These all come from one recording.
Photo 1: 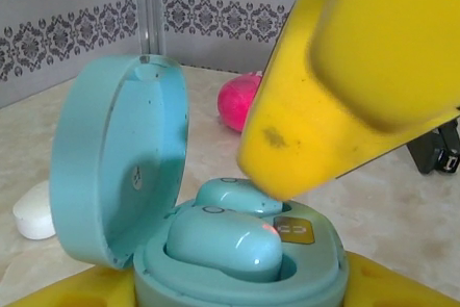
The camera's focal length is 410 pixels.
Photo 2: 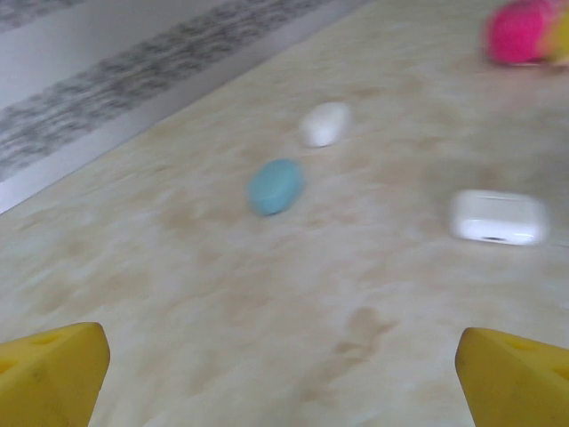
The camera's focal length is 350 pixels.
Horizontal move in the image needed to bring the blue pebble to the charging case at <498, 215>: right.
